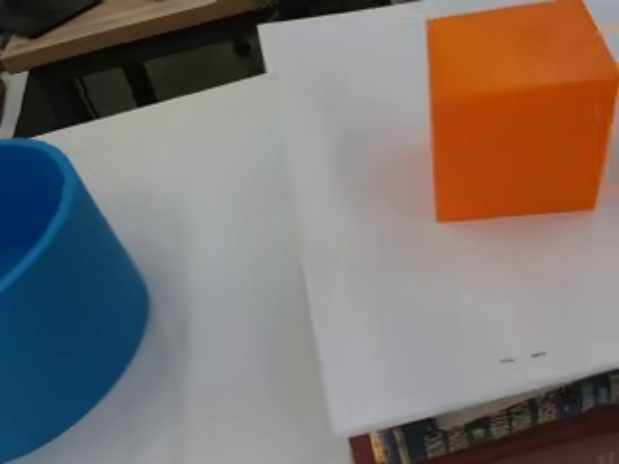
Operator: Tell me which of the orange cube @ x=519, y=113 and the spot at pixel x=358, y=126 is more distant from the lens.
Robot: the spot at pixel x=358, y=126
Operator: Length of the straight line joining the white sheet @ x=434, y=289 and the spot at pixel x=318, y=176?
Robot: approximately 7.1 cm
Operator: Guess how far the white sheet @ x=434, y=289 is from the lens.
Robot: approximately 18.3 cm
